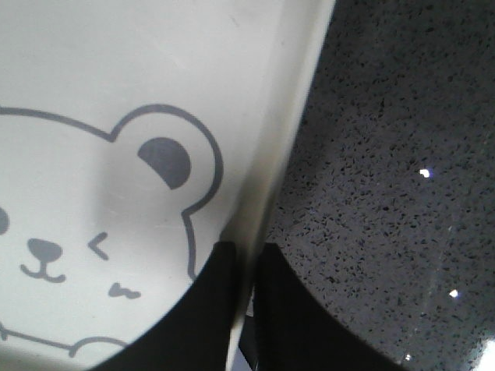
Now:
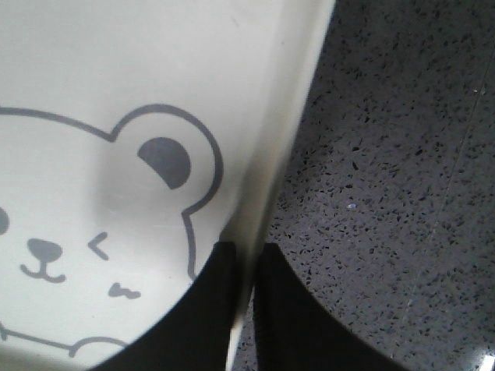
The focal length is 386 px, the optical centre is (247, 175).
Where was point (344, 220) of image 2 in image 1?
[422, 45]
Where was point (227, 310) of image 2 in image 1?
on the gripper
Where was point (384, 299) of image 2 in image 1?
[462, 130]
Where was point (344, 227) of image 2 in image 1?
[423, 52]
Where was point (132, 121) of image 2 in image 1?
moved
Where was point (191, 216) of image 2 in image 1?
moved
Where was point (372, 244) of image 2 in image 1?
[451, 70]
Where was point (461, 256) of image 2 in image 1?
out of view
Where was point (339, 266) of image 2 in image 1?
[415, 95]
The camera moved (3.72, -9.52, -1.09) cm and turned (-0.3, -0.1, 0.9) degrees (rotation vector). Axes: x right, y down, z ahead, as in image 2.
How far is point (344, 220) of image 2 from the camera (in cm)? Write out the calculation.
In image 1: (422, 45)
Lens distortion: small
Corrected for the turn = (422, 45) rotated by (0.3, 0.1, -0.9) degrees = (421, 40)
Shift in y = 40 - 220 = -180 px
Pixels from centre = 40 - 175 = -135 px
Depth = (focal length * move down - pixels from centre * move ahead) / shift = (386 * (-9.52) - (-135) * (-1.09)) / (-180) = (-3674.72 - 147.15) / (-180) = -3821.87 / (-180) = 21.2 cm
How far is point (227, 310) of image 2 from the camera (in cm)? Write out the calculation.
In image 1: it moves with the camera, so can't triangulate
Estimated depth ~ 8.1 cm
